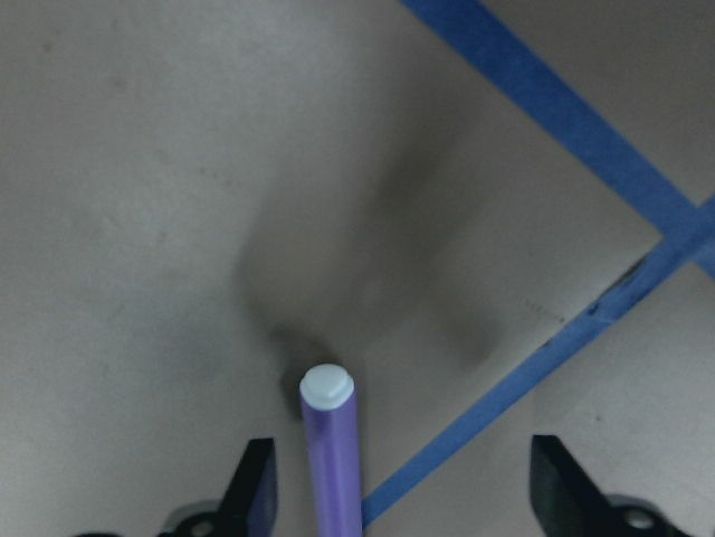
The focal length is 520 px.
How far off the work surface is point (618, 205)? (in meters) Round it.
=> roughly 0.00 m
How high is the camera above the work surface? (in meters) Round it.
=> roughly 0.12 m
